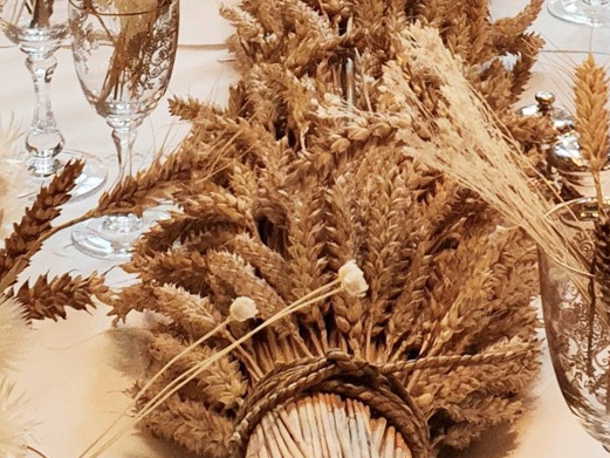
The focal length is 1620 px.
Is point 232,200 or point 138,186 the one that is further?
point 232,200

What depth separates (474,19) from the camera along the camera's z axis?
4.56 feet

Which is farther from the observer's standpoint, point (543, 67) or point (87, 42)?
point (543, 67)

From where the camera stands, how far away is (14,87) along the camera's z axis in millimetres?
1587

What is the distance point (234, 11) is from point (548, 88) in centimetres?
31

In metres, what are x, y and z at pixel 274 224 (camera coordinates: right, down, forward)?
(-0.02, 0.00, 1.14)

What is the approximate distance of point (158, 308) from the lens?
1.09 meters

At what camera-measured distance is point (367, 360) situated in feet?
3.27

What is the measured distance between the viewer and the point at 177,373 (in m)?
1.04

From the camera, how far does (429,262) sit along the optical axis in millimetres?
1086

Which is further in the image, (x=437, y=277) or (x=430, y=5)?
(x=430, y=5)

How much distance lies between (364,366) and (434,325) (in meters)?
0.10

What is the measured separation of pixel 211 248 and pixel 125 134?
172 millimetres

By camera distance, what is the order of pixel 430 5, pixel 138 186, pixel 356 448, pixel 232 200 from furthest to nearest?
pixel 430 5 > pixel 232 200 > pixel 356 448 > pixel 138 186

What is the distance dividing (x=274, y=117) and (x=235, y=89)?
59 mm

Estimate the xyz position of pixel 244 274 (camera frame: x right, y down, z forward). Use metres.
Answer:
(-0.04, 0.03, 1.06)

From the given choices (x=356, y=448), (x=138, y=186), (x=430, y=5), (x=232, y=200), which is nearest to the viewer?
(x=138, y=186)

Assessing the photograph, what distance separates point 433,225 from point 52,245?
1.20 ft

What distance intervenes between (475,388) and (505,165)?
0.27 metres

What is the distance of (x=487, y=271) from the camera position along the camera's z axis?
1.05m

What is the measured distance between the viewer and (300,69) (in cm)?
135

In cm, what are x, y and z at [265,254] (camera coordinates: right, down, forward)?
(-3, 2, 107)

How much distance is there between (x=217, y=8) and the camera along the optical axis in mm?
1719
